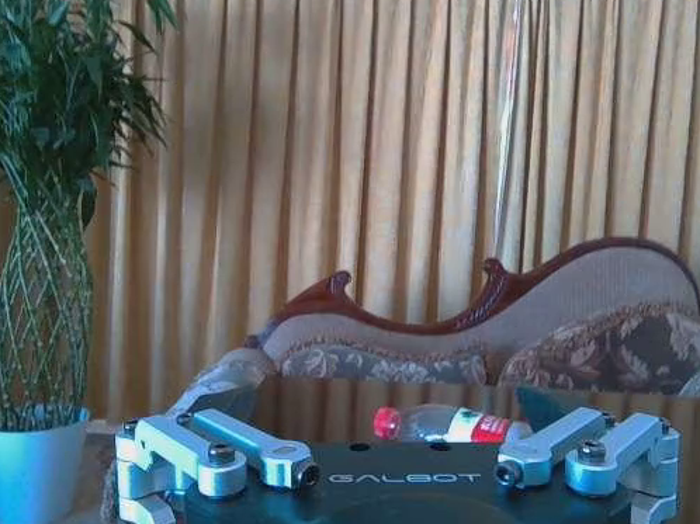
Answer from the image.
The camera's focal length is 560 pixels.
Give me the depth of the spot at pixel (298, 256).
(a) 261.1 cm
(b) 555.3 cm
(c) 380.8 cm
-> a
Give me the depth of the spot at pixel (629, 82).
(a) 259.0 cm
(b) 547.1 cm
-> a
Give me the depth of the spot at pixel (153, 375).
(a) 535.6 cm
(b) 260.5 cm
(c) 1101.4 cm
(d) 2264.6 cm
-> b
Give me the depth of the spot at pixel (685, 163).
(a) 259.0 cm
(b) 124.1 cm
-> a
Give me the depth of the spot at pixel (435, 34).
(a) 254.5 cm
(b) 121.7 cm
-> a
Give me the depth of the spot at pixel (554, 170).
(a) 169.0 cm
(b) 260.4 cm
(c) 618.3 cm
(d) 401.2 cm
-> b
